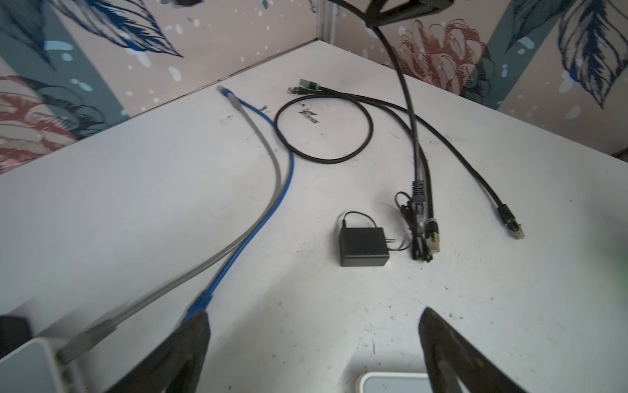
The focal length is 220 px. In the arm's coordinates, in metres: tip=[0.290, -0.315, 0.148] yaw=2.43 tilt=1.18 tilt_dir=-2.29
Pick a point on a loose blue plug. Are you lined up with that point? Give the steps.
Loose blue plug: at (198, 303)
Where the gripper would land if lowered straight down: (306, 359)
Gap right in the picture: about -0.104 m
Gap up in the picture: about 0.041 m
Picture right, in the arm's axes = (cos(yaw), sin(yaw)) = (cos(2.43), sin(2.43)) = (-0.757, 0.653)
Picture up, in the arm's axes = (-sin(yaw), cos(yaw)) = (-0.653, -0.757)
Move = gap right * picture right + gap up * picture up = -0.104 * (-0.757, 0.653) + 0.041 * (-0.653, -0.757) = (0.052, -0.099) m
Target = tip + move = (0.290, -0.315) + (0.052, -0.099) = (0.342, -0.414) m
Length of the move = sqrt(0.052^2 + (-0.099)^2) = 0.112 m
Lined up (within 0.02 m)? 0.112 >= 0.02, so no
